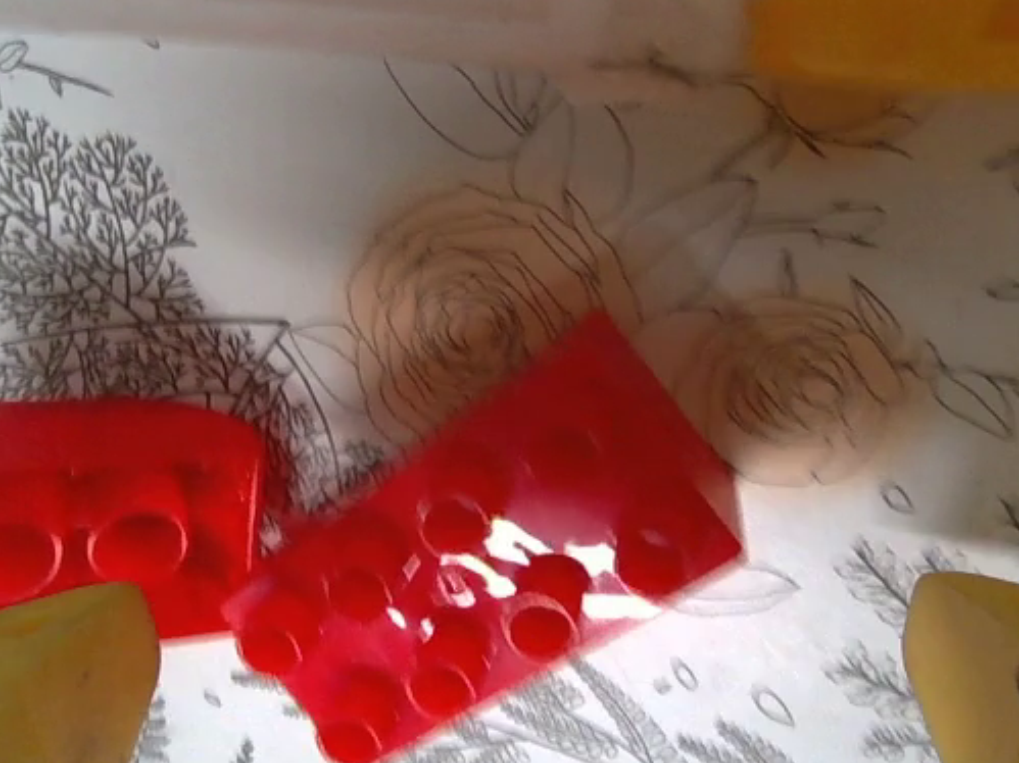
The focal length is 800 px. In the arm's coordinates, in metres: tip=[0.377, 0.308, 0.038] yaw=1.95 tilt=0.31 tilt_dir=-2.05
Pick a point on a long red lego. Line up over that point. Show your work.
Long red lego: pixel (495, 568)
Where the gripper would land: (531, 613)
Gap right in the picture ≈ -0.004 m
Gap up in the picture ≈ 0.005 m
Picture right, in the arm's axes = (cos(yaw), sin(yaw)) = (cos(1.95), sin(1.95)) = (-0.370, 0.929)
Picture up, in the arm's axes = (-sin(yaw), cos(yaw)) = (-0.929, -0.370)
Move = gap right · picture right + gap up · picture up = -0.004 · (-0.370, 0.929) + 0.005 · (-0.929, -0.370) = (-0.003, -0.006) m
New position = tip + move = (0.377, 0.308) + (-0.003, -0.006) = (0.374, 0.302) m
Distance to move = √((-0.003)² + (-0.006)²) = 0.007 m
Lined up before the move (within 0.02 m)? 0.007 < 0.02, so yes
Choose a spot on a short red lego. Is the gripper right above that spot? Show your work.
Short red lego: pixel (56, 517)
Where the gripper would land: (531, 613)
Gap right in the picture ≈ -0.064 m
Gap up in the picture ≈ 0.006 m
Picture right, in the arm's axes = (cos(yaw), sin(yaw)) = (cos(1.95), sin(1.95)) = (-0.370, 0.929)
Picture up, in the arm's axes = (-sin(yaw), cos(yaw)) = (-0.929, -0.370)
Move = gap right · picture right + gap up · picture up = -0.064 · (-0.370, 0.929) + 0.006 · (-0.929, -0.370) = (0.018, -0.062) m
New position = tip + move = (0.377, 0.308) + (0.018, -0.062) = (0.395, 0.246) m
Distance to move = √(0.018² + (-0.062)²) = 0.065 m
Lined up (within 0.02 m)? 0.065 ≥ 0.02, so no
